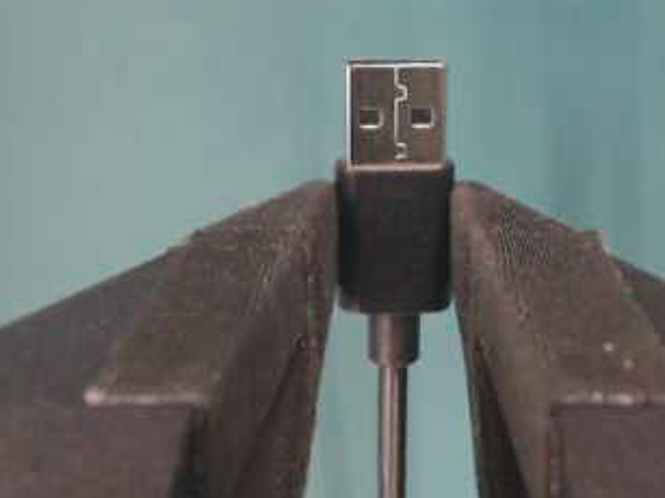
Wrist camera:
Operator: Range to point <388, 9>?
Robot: 0.199 meters
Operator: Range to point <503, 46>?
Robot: 0.200 meters
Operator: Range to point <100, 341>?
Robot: 0.097 meters
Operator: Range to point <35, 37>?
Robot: 0.201 meters
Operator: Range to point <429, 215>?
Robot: 0.166 meters
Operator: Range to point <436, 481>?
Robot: 0.216 meters
